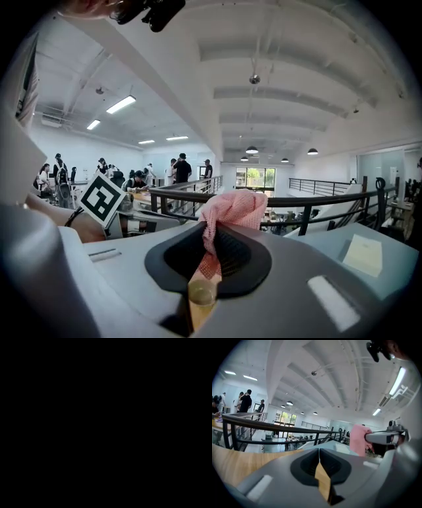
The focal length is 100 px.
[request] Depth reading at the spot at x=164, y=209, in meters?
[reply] Roughly 1.0 m.
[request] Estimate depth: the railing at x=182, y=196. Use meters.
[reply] 0.9 m or so.
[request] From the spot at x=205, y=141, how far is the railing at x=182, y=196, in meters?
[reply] Approximately 2.6 m.
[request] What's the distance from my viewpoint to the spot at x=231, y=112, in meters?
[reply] I'd estimate 4.0 m.
